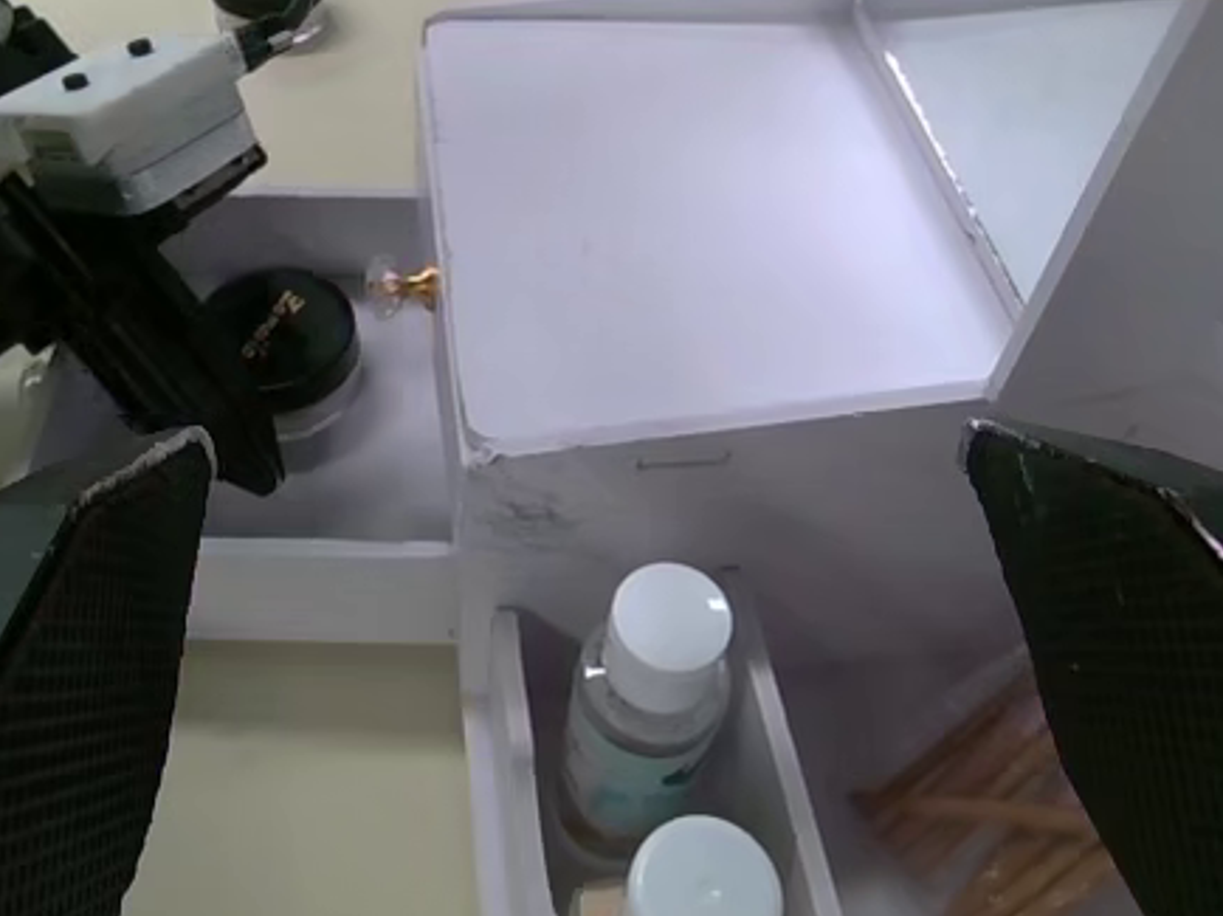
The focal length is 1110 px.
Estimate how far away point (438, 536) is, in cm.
33.2
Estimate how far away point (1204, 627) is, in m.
0.07
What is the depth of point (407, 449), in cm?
35.3
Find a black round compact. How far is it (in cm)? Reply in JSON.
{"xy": [288, 319], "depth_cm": 35.2}
